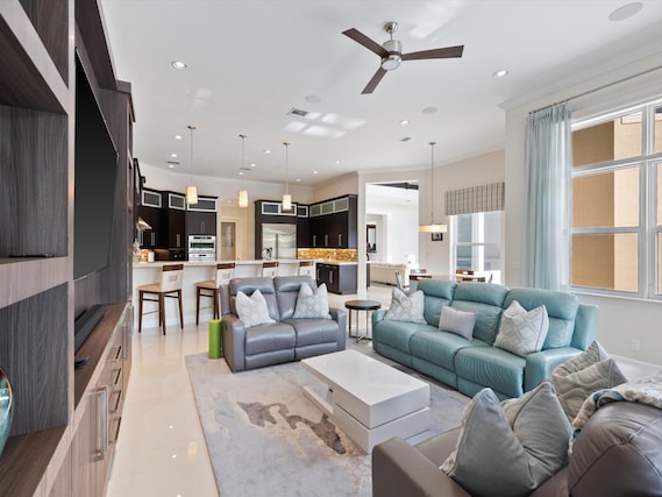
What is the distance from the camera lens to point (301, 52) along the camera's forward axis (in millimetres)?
3228

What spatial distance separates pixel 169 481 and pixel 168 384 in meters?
1.40

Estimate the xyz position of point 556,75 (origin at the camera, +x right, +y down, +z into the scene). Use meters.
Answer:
(2.55, -1.97, 3.83)

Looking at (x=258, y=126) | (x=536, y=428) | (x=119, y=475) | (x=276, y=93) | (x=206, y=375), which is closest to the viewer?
(x=536, y=428)

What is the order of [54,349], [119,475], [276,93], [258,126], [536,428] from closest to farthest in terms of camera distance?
[54,349] → [536,428] → [119,475] → [276,93] → [258,126]

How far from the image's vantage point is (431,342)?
3.20 m

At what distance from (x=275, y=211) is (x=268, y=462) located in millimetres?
7936

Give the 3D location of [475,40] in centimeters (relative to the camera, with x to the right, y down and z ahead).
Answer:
(133, -194, 311)

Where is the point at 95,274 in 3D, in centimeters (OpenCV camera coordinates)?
(-193, 21, 261)

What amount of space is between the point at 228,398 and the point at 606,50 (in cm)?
491

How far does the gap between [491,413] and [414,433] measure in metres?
1.47

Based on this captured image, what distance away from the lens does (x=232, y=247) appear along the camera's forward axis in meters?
10.6

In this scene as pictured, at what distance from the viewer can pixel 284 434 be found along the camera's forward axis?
2.28 meters

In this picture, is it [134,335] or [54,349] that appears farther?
[134,335]

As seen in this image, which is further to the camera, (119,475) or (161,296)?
(161,296)

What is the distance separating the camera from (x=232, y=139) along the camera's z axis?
5.79 m

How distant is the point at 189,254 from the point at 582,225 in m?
7.66

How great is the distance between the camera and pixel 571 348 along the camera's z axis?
2.77 meters

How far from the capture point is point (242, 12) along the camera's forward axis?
2626 millimetres

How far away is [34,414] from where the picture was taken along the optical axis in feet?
2.73

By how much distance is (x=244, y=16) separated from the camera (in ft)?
8.80

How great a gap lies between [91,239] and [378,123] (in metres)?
4.52

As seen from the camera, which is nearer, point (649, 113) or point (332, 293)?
point (649, 113)
